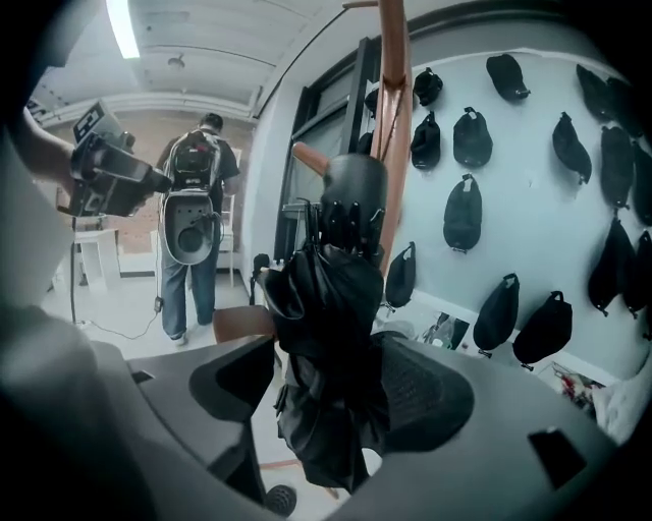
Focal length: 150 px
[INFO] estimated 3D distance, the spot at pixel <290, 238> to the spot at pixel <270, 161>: 35 inches
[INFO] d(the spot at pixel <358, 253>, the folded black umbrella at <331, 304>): 1 inch
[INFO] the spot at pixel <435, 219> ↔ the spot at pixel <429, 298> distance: 13 inches
